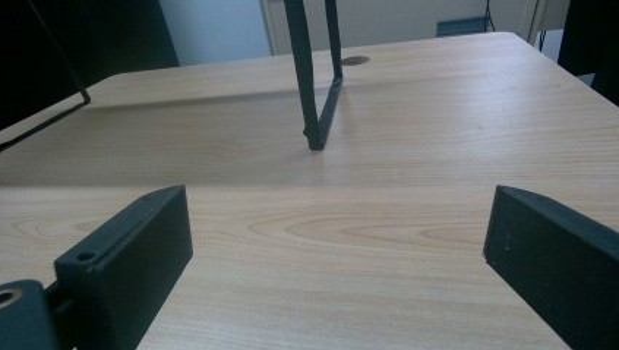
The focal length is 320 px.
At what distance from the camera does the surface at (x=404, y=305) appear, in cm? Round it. approx. 17cm
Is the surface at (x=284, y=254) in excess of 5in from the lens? yes
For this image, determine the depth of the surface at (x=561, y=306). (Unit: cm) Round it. approx. 7cm
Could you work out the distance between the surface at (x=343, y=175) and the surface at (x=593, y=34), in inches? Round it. approx. 52in
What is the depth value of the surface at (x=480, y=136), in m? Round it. approx. 0.30m
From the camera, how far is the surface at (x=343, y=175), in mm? approx. 276mm
